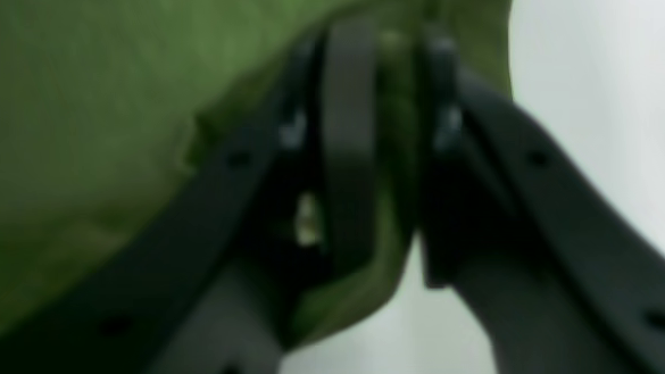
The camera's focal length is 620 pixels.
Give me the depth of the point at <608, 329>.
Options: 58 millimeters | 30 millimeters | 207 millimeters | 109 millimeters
58 millimeters

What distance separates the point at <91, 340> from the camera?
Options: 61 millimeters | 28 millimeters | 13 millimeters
61 millimeters

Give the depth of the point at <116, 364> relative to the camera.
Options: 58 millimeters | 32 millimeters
58 millimeters

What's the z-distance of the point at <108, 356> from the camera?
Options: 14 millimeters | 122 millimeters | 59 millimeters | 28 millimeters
59 millimeters

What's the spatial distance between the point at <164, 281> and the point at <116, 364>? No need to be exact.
11 millimeters

